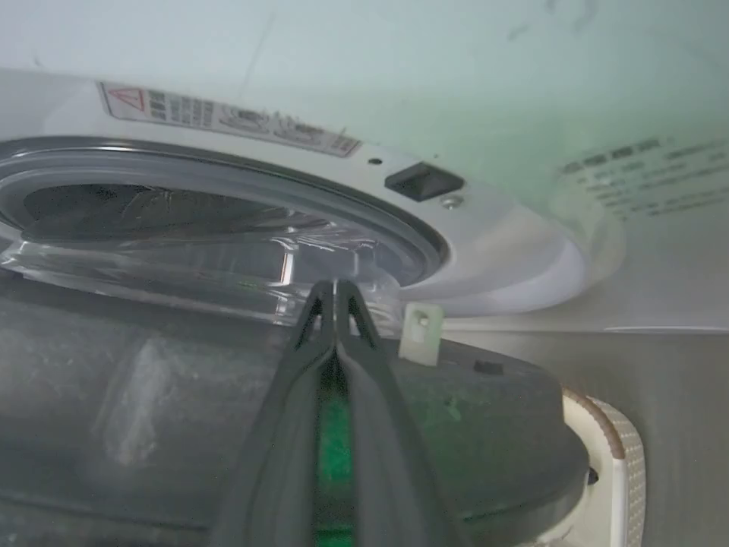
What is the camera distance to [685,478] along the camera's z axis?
1.410 ft

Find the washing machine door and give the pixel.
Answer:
(69,380)

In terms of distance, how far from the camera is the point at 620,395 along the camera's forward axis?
0.481 metres

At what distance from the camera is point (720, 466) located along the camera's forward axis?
1.353ft

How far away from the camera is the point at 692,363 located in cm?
44.3
